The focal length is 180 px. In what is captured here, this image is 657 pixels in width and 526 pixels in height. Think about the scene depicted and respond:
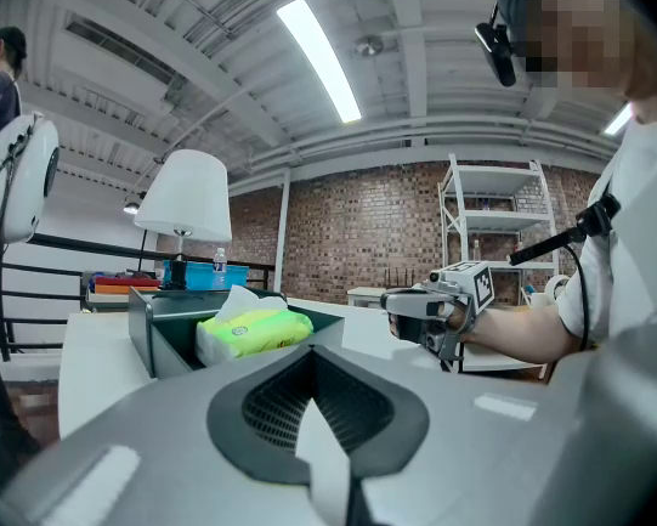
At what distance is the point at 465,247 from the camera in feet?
4.50

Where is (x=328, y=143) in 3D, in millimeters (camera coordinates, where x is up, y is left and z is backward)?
(1751, -27, -2394)

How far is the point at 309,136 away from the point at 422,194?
195.6cm

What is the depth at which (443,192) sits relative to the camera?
2.02 m

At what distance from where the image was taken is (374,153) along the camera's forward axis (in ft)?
8.27

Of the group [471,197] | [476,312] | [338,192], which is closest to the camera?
[476,312]

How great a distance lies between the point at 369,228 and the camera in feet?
8.08

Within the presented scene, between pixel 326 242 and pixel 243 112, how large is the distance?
6.792ft

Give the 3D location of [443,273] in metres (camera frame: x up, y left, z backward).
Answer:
(-0.020, -0.199, -0.293)

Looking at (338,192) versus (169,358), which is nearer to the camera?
(169,358)

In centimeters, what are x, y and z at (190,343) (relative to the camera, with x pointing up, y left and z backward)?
(-9.8, 16.1, -17.3)

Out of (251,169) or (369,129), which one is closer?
(369,129)

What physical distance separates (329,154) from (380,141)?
2.828ft

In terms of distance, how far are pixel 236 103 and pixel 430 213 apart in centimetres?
276.6

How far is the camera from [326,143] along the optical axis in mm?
2423

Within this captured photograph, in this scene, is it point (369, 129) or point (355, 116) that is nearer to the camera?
point (355, 116)

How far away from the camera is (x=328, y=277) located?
2608mm

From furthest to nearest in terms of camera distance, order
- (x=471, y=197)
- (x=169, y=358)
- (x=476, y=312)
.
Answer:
(x=471, y=197), (x=476, y=312), (x=169, y=358)

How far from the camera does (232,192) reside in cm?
356.0

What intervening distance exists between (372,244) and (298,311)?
87.71 inches

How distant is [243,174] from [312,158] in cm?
167.6

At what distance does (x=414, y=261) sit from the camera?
87.94 inches

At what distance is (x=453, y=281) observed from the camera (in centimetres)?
27.2
